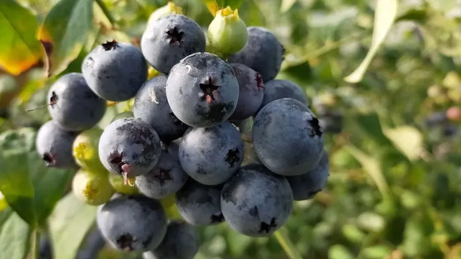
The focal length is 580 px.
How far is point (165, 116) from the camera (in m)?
0.128
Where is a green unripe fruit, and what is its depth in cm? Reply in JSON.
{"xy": [227, 32], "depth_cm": 12.8}
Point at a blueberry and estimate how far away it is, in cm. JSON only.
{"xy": [287, 137], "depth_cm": 12.2}
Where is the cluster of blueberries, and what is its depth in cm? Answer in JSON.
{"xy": [184, 135], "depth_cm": 12.9}
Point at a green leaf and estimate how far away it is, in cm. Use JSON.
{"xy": [379, 29], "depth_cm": 13.7}
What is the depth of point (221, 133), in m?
0.125
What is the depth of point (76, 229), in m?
0.185
